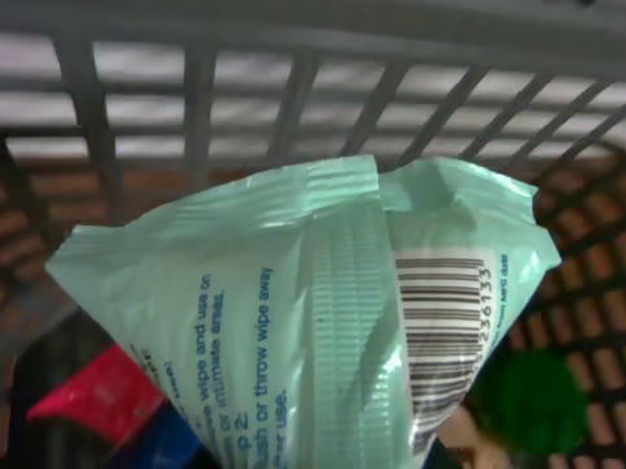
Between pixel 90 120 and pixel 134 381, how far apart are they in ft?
0.51

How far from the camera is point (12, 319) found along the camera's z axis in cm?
23.8

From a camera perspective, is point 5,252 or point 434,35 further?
point 5,252

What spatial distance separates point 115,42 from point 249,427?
12.5 cm

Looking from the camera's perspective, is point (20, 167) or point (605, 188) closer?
point (20, 167)

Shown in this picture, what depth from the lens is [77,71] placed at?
13.9cm

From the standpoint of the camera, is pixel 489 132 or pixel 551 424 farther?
pixel 551 424

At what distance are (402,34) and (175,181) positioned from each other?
12.5 cm

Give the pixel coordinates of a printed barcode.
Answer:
(445, 319)

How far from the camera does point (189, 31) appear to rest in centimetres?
13.1

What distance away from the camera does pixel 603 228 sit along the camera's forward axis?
0.858 ft

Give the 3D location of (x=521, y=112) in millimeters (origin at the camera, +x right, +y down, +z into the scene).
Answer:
(101, -59, 201)

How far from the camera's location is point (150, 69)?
143 mm

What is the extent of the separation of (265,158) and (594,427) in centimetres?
28.3

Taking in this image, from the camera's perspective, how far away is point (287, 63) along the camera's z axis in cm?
14.8

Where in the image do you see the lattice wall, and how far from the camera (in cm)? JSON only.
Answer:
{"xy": [305, 106], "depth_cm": 17.3}

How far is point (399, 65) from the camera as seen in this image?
0.518 feet

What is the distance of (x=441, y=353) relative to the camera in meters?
0.05

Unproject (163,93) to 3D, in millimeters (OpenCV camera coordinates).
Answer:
(-53, -51, 154)
